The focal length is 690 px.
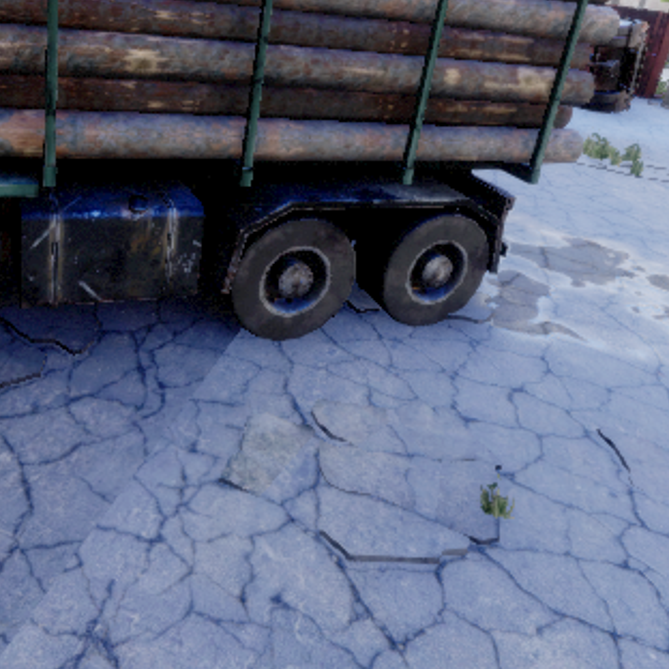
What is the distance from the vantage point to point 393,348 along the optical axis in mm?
6844

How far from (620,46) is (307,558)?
21.0 m

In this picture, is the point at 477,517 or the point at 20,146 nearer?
the point at 20,146

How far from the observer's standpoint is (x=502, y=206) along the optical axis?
22.9 ft

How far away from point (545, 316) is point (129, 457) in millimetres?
5096

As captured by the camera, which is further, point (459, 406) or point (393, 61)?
point (459, 406)

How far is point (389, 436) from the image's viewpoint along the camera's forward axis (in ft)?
18.6

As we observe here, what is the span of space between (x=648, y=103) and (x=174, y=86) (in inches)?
987

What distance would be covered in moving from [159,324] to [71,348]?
939mm

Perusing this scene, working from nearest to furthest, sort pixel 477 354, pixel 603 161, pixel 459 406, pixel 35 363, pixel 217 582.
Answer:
pixel 217 582, pixel 35 363, pixel 459 406, pixel 477 354, pixel 603 161

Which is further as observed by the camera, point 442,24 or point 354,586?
point 442,24

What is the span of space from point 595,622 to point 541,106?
4.27 m

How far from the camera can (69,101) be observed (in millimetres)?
4433

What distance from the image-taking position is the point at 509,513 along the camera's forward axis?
4985 millimetres

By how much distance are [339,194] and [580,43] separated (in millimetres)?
2642

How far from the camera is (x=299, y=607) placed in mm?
4172

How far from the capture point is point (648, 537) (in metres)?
5.31

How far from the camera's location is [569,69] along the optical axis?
6304mm

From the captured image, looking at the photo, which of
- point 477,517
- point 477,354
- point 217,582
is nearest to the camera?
point 217,582

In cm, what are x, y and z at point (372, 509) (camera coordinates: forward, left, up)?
(495, -22, -113)

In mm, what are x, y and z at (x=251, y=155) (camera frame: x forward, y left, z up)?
(5013, 634, 1368)

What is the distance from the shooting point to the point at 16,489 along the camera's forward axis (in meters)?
4.40

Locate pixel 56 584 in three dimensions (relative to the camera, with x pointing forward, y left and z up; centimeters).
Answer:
(393, 156, -135)
